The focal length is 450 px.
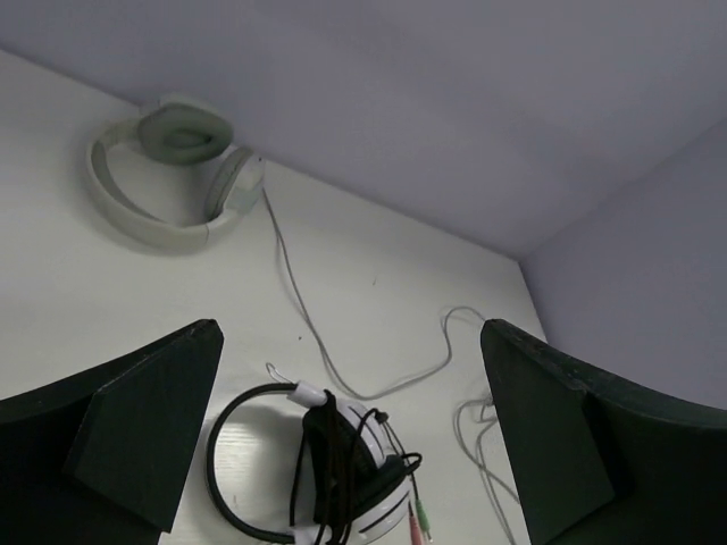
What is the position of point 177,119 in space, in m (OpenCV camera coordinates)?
(-0.230, -0.194, 0.538)

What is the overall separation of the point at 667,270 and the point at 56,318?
921 millimetres

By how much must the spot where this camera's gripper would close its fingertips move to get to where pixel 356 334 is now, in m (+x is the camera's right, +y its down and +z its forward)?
(-0.010, 0.063, 0.485)

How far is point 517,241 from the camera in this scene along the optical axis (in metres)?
1.013

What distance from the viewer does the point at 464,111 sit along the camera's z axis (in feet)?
2.318

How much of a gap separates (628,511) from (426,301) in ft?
2.299

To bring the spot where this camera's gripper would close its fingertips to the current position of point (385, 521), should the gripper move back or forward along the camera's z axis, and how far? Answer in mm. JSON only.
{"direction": "forward", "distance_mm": 264}

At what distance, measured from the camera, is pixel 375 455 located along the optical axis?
1.428 ft

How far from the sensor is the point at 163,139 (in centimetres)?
55.0

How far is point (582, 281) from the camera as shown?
3.048ft

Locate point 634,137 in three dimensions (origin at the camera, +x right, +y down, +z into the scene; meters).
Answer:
(0.483, -0.255, 0.795)

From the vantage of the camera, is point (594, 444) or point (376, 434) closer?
point (594, 444)

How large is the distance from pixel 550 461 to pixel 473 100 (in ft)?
2.247

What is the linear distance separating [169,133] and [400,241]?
0.426 metres

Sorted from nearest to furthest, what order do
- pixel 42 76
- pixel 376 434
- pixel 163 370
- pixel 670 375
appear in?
pixel 163 370, pixel 376 434, pixel 42 76, pixel 670 375

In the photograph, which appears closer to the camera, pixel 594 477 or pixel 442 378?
pixel 594 477

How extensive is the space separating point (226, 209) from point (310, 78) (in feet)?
0.785

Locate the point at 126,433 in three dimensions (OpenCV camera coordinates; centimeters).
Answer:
(-5.1, 3.3, 9.4)

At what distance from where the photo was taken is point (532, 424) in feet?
0.353

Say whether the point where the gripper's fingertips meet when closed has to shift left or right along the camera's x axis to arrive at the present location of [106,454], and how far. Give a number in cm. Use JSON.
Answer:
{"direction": "left", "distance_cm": 4.5}

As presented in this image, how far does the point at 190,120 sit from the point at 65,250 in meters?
0.212

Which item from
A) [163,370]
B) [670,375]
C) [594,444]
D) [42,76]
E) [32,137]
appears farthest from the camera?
[670,375]

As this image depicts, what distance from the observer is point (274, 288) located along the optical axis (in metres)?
0.592

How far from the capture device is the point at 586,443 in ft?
0.264

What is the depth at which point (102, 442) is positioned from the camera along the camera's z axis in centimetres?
8.5

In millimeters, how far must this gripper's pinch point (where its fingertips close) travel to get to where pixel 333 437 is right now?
312

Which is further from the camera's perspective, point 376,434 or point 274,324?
point 274,324
